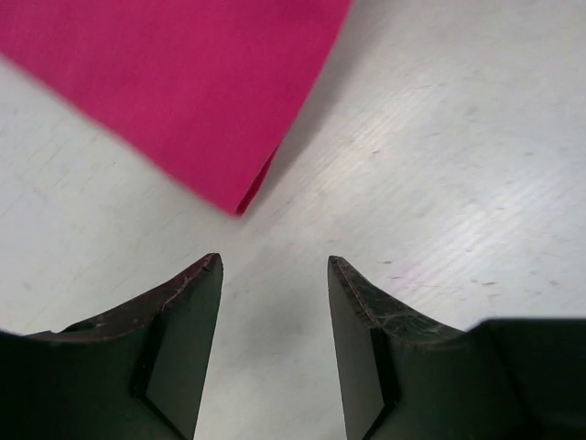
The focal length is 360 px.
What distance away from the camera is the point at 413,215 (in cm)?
20.6

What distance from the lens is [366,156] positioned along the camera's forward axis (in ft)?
0.69

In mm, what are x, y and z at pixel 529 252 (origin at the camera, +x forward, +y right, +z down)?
(197, 135, 16)

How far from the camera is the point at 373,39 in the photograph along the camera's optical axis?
20.6 cm

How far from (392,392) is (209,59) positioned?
0.21 m

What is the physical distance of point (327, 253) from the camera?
0.21 metres

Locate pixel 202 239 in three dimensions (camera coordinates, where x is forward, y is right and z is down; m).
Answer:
(0.227, -0.052, 0.010)

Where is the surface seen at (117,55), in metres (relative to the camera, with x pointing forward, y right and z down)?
(0.228, -0.108, -0.107)

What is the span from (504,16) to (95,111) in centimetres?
25.1

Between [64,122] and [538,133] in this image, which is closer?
[538,133]

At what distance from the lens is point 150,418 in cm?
7.7

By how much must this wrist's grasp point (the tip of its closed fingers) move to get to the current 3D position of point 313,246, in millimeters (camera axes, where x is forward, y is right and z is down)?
(66, 22, -3)

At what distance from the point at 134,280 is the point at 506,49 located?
0.26m

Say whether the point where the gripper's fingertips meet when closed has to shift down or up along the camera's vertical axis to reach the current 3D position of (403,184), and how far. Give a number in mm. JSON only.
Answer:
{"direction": "up", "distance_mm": 39}

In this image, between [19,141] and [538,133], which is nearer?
[538,133]

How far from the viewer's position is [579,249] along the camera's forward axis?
19.3 centimetres

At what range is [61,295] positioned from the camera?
245 millimetres

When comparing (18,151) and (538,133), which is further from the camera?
(18,151)

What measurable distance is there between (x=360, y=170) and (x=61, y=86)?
0.20 meters

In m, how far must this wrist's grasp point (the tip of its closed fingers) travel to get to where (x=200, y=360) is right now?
0.05

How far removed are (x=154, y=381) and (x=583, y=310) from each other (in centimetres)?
22.4

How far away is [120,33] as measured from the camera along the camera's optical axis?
0.23 meters

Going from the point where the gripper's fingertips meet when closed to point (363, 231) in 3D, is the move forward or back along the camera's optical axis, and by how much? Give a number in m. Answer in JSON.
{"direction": "forward", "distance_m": 0.061}

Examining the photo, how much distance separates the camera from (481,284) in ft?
0.66
